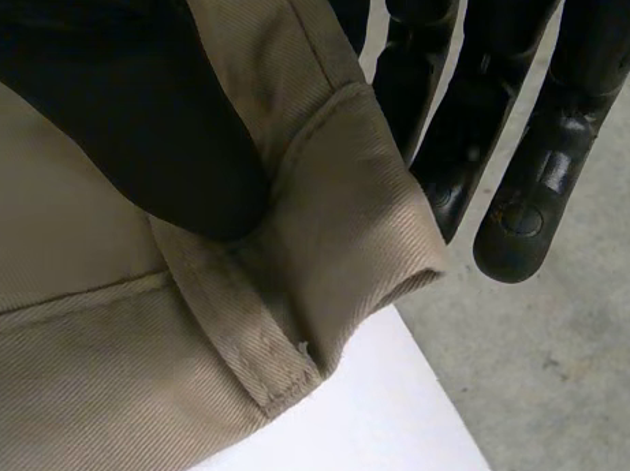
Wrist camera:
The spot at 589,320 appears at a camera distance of 19.3 in.
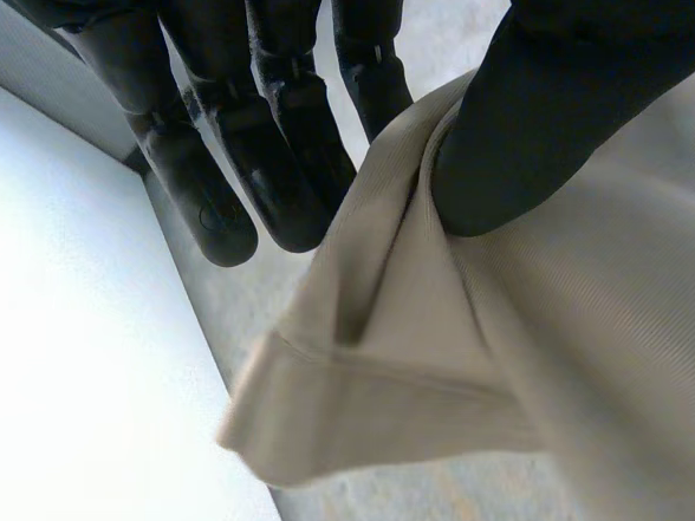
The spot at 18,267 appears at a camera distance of 23.4 in.
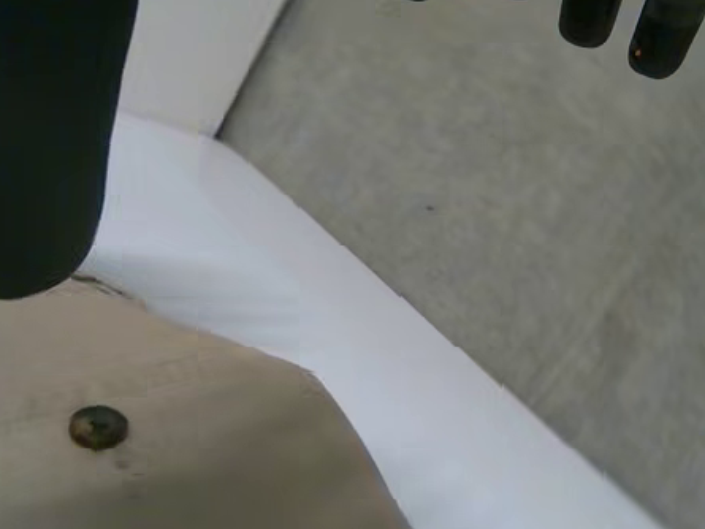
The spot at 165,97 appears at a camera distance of 31.8 in.
